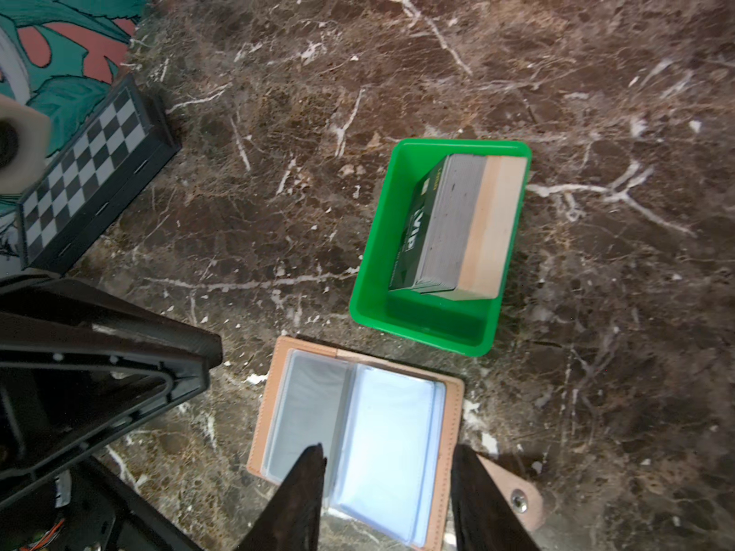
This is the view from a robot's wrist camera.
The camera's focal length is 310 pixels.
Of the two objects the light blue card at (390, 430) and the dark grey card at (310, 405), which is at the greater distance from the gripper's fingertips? dark grey card
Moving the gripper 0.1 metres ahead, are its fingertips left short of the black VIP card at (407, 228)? yes
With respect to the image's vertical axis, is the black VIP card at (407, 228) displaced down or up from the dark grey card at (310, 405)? up
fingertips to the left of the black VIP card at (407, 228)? yes
